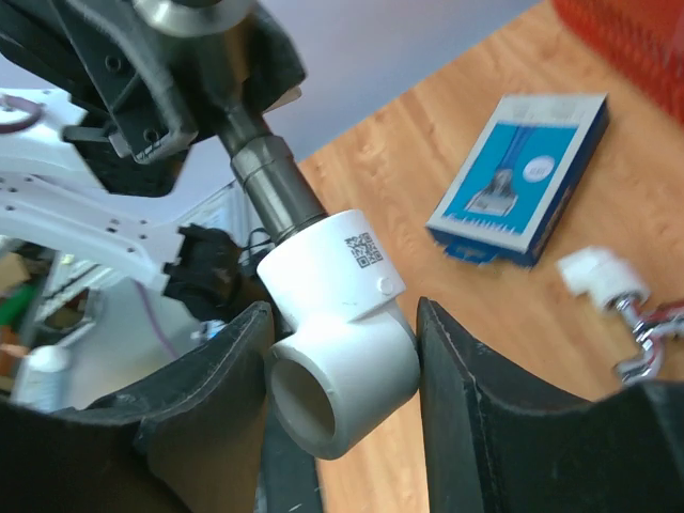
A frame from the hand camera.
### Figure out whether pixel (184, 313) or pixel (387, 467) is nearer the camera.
pixel (387, 467)

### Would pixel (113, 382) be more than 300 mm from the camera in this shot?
Yes

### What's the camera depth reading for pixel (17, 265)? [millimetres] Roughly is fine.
3061

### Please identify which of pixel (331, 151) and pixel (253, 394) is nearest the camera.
pixel (253, 394)

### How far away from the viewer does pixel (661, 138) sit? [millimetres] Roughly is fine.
427

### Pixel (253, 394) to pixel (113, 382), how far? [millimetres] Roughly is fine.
674

